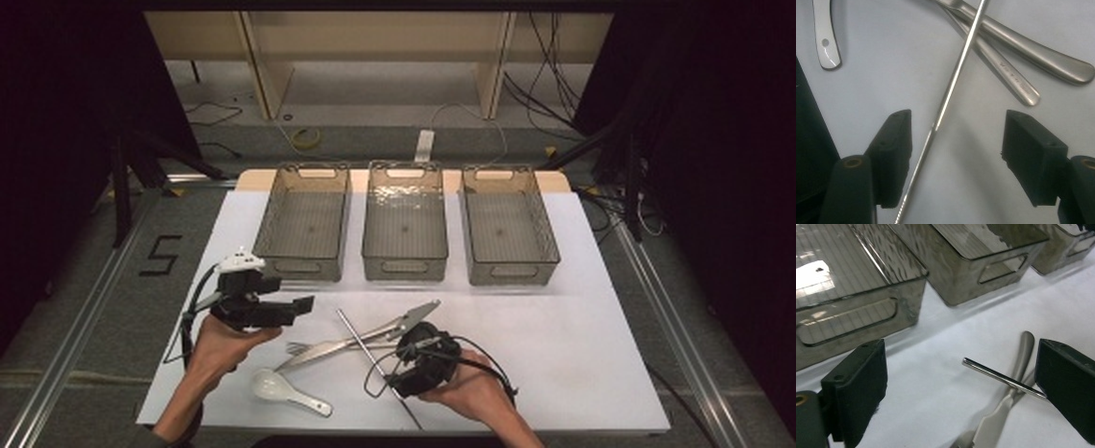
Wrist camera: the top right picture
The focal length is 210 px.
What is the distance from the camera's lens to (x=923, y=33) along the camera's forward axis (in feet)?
0.550

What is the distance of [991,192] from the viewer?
0.137 m

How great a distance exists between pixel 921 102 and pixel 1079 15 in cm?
14.0

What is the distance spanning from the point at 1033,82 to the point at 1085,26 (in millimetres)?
63

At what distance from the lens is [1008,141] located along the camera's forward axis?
0.316ft

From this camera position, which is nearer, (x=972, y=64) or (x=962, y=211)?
(x=962, y=211)

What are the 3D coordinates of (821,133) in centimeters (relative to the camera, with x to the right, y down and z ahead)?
(-13.0, 2.2, 21.3)

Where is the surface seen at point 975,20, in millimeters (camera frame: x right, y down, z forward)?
(22, -69, 158)

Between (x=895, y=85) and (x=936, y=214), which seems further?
(x=895, y=85)

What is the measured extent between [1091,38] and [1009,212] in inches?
5.51

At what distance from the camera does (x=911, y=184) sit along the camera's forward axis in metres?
0.140

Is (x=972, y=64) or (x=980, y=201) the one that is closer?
(x=980, y=201)

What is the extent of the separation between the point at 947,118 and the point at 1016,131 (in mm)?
68

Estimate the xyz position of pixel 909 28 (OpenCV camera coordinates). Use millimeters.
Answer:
(-30, -68, 169)

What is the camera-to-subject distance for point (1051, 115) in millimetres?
147

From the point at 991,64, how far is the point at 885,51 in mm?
84

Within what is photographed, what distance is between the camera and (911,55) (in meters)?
0.164

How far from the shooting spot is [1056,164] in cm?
7.0

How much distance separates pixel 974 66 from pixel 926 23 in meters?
0.055

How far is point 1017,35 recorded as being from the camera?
156 millimetres

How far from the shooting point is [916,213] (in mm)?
136
